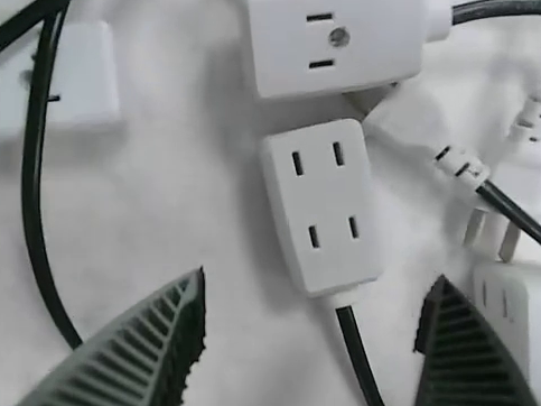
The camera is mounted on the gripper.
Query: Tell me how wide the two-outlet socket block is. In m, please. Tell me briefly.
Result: The real width of the two-outlet socket block is roughly 0.025 m.
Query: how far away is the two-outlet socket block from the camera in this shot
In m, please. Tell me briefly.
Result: The camera is separated from the two-outlet socket block by 0.132 m.
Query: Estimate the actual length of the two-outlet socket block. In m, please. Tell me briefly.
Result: The maximum extent of the two-outlet socket block is roughly 0.045 m.
